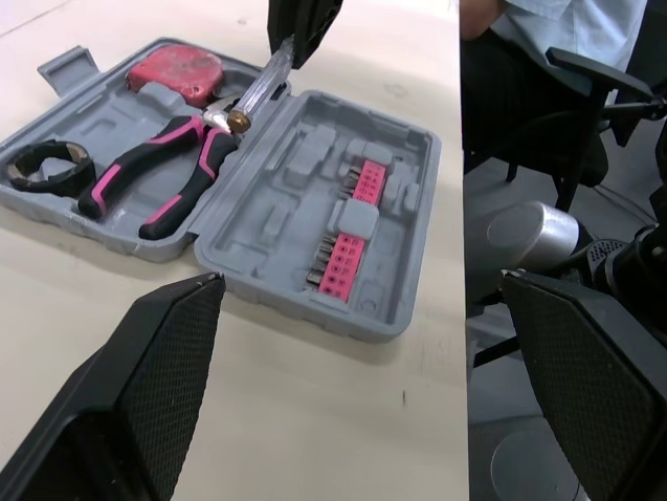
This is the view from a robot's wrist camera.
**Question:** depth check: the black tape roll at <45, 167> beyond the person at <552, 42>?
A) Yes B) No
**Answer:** B

